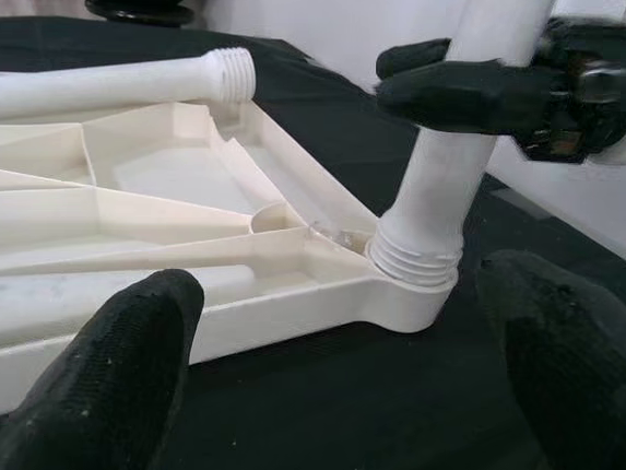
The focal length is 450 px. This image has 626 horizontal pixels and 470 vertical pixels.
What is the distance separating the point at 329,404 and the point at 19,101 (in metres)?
0.328

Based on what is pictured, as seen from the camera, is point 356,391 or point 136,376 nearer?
point 136,376

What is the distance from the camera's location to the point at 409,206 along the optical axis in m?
0.230

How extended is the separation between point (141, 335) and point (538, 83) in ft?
0.552

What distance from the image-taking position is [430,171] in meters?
0.214

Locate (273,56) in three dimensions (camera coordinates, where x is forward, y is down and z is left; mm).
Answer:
(784, -317, 71)

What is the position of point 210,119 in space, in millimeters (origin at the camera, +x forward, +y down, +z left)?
(415, -108, 97)

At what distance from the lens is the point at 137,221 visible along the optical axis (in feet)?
0.892

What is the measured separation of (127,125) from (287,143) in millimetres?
139

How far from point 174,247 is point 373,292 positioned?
0.111m

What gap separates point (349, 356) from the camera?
23.4cm

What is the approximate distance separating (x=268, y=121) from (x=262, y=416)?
287mm

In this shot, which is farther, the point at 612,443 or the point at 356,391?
the point at 356,391

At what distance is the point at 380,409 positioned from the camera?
213 mm

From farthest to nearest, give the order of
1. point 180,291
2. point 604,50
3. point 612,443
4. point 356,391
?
1. point 356,391
2. point 604,50
3. point 180,291
4. point 612,443

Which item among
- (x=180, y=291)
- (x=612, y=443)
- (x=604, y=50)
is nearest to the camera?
(x=612, y=443)

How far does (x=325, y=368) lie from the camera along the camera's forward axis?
22.5cm

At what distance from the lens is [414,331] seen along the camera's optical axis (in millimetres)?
257

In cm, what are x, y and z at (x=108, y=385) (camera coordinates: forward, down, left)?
(6.2, 2.1, 2.9)

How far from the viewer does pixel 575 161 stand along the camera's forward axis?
0.186 meters

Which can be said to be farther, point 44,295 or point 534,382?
point 44,295

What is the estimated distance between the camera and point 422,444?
0.204m

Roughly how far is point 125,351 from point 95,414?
11mm
